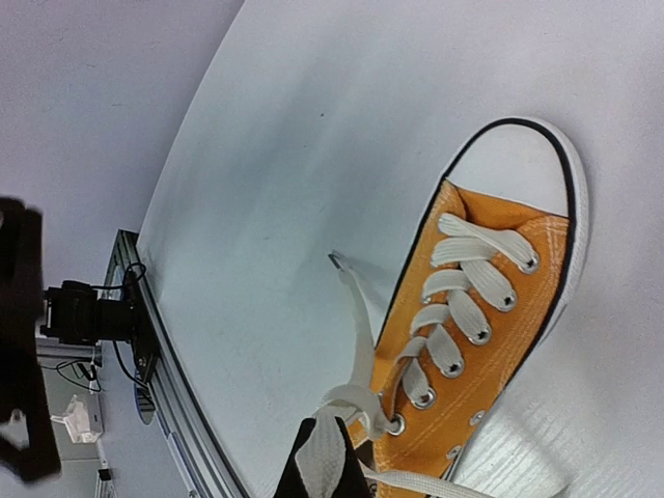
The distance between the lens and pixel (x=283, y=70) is 346 mm.
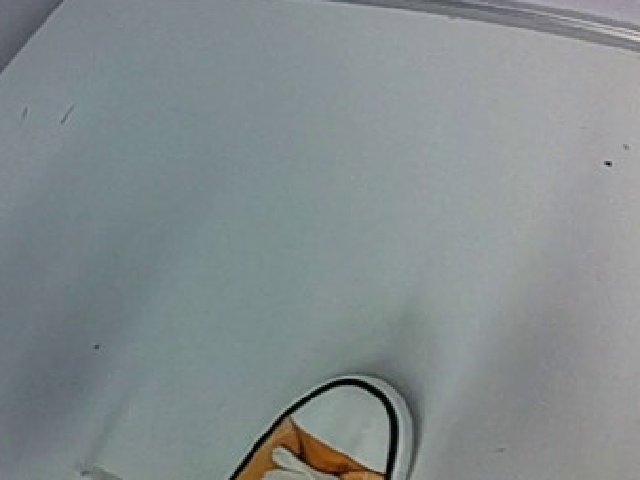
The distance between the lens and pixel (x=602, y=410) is 340 mm.
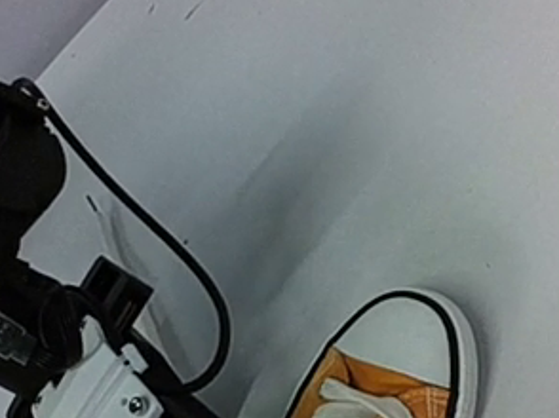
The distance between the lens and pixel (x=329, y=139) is 429 mm.
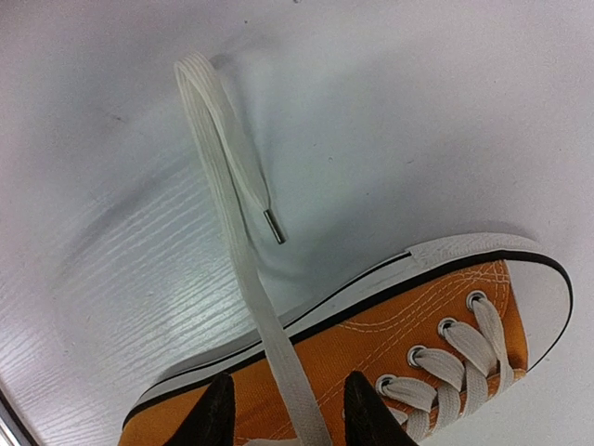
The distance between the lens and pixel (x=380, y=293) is 130 mm.
